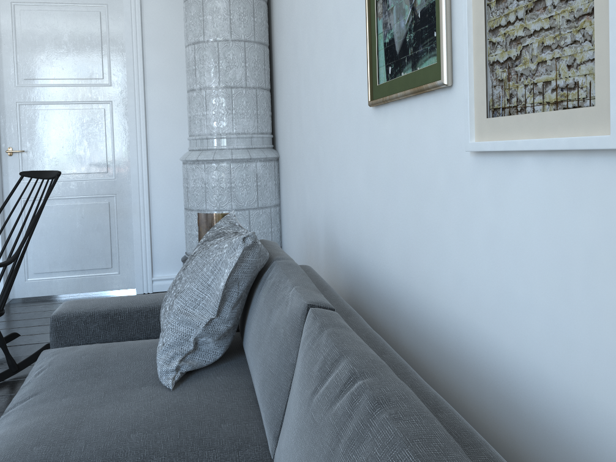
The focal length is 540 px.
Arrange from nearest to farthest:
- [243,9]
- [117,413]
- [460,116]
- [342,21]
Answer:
[460,116] → [117,413] → [342,21] → [243,9]

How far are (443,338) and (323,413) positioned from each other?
1.79ft

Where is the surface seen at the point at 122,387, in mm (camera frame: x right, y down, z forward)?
(-559, 467, 1689)

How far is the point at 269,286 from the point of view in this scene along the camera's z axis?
167 cm

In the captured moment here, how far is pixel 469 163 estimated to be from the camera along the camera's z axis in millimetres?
1178

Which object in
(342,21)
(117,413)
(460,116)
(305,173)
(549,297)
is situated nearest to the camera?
(549,297)

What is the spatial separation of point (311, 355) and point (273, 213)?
2711 millimetres

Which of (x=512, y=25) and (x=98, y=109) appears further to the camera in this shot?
(x=98, y=109)

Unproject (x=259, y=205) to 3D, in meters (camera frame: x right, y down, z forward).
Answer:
(-0.33, -0.18, 3.68)

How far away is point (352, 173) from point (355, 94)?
30cm

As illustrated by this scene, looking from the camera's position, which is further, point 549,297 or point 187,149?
point 187,149

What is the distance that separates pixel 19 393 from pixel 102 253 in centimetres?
255

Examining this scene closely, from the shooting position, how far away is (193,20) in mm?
3532

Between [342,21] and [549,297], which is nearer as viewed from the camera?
[549,297]

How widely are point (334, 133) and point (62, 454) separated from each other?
1498mm

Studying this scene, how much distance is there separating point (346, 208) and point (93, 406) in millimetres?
1125

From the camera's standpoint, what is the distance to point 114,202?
417 cm

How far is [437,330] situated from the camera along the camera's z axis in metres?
1.42

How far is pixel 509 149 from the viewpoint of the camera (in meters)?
0.98

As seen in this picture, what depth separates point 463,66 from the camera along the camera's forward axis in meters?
1.16

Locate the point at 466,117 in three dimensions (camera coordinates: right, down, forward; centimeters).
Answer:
(34, -24, 112)

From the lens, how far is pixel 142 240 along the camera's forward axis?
164 inches

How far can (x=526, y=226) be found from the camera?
1.00 meters
